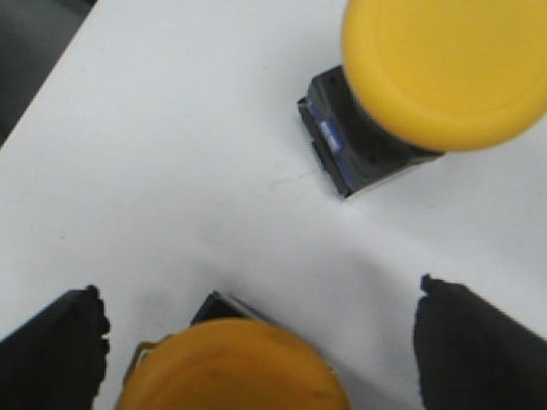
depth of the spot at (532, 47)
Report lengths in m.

0.096 m

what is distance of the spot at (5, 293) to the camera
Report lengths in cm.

16.4 cm

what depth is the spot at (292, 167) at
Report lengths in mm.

170 mm

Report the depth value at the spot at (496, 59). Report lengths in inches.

3.8 in

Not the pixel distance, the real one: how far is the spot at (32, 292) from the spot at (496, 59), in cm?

13.4 cm

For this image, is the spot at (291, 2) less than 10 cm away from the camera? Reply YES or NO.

NO

